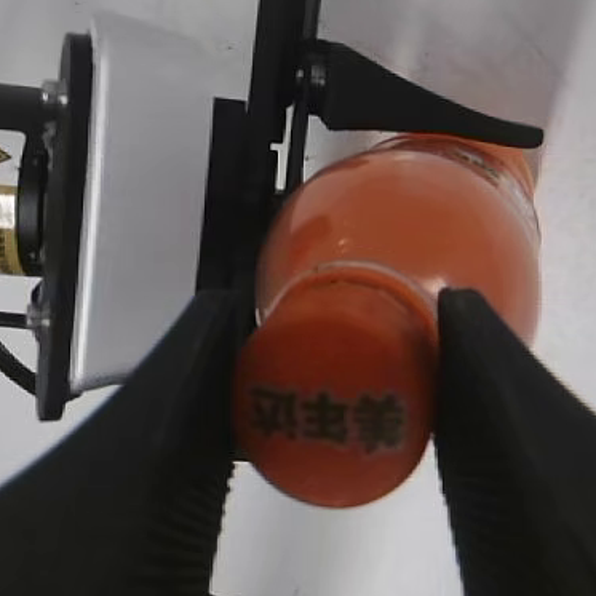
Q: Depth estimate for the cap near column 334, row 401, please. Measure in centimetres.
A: 10
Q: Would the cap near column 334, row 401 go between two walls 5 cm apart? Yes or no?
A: Yes
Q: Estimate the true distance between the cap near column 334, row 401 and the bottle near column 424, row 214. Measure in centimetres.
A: 6
